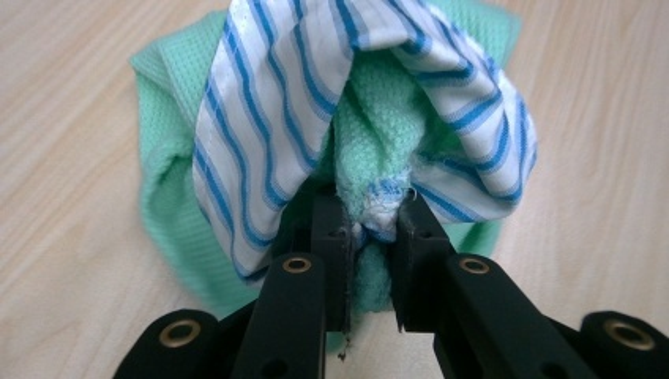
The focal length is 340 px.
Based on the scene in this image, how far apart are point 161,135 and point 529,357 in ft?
0.469

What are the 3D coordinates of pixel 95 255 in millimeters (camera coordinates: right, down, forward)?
(-93, 25, 132)

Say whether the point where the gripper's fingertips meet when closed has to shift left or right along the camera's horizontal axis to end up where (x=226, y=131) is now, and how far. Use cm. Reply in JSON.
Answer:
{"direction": "left", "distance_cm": 4.0}

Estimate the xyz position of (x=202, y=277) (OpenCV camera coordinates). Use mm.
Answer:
(-44, 29, 115)

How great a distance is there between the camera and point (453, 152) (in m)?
0.098

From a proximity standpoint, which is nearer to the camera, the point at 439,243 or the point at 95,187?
the point at 439,243

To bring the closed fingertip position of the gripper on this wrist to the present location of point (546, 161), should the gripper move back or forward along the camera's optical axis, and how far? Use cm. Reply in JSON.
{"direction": "forward", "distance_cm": 4.9}

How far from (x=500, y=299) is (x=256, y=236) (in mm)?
59

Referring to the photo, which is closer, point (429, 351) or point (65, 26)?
point (429, 351)

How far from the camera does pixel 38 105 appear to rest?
150mm

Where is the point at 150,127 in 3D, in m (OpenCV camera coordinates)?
(-0.078, -0.027, 0.145)

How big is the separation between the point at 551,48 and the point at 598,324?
7.07 inches

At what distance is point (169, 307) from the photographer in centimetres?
12.8

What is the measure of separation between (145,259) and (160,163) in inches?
1.56

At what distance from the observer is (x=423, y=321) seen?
0.080m

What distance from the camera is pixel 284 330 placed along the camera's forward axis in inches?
2.13

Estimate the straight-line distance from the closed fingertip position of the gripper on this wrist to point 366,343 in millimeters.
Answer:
54

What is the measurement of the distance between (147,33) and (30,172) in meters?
0.082

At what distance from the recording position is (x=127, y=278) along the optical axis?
0.130m

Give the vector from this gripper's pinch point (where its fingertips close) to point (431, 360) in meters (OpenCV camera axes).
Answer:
(0.027, 0.058, 0.016)

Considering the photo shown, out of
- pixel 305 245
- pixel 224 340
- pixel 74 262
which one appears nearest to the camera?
pixel 224 340

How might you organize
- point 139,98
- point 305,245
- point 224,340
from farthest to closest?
point 139,98 → point 305,245 → point 224,340

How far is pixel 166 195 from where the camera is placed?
0.124m

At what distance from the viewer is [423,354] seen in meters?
0.131

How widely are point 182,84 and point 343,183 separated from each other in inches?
2.48

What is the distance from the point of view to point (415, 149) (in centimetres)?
9.8

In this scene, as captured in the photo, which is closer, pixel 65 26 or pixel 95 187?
pixel 95 187
